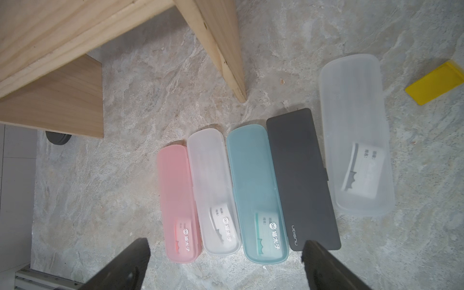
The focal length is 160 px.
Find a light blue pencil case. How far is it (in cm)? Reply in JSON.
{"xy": [261, 224], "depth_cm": 27.6}
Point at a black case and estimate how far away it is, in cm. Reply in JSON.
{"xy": [298, 165], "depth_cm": 25.4}
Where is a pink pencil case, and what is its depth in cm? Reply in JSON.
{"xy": [181, 226], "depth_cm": 33.6}
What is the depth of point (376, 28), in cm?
24.7
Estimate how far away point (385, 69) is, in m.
0.241
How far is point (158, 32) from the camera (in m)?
0.391
